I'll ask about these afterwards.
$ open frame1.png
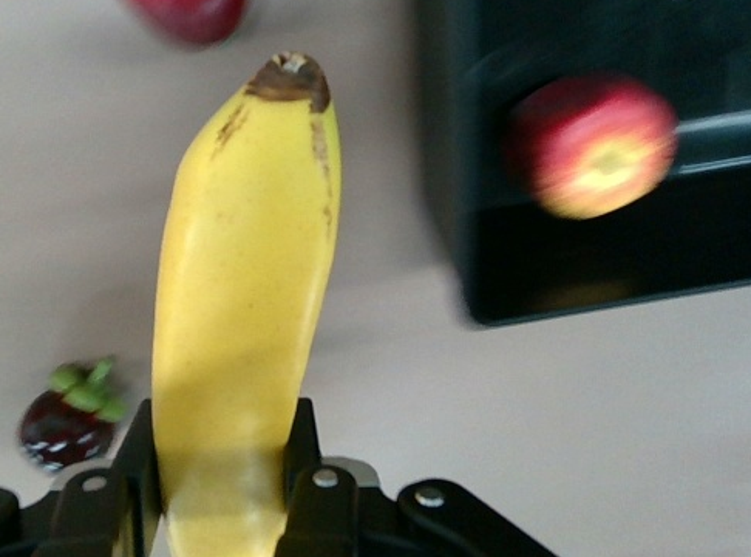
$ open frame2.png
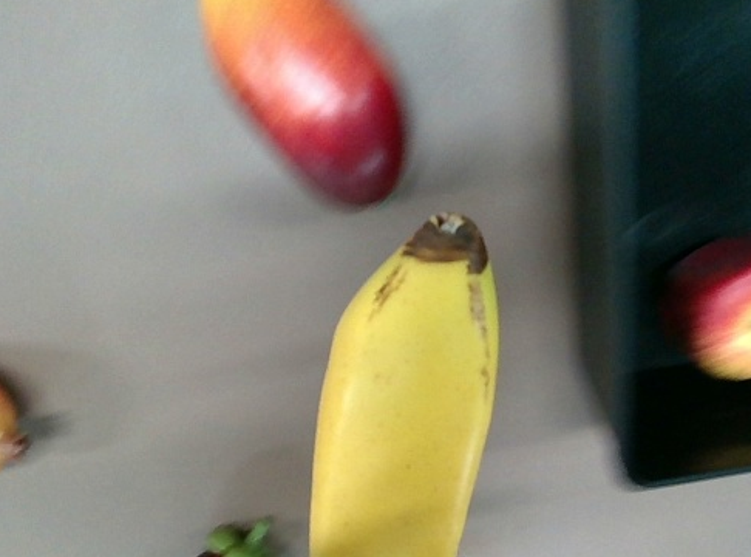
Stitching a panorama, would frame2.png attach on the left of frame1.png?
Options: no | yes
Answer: yes
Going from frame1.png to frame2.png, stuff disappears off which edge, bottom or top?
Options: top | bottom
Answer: bottom
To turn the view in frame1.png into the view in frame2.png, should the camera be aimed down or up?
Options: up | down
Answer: up
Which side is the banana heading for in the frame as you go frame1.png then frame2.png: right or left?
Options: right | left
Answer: right
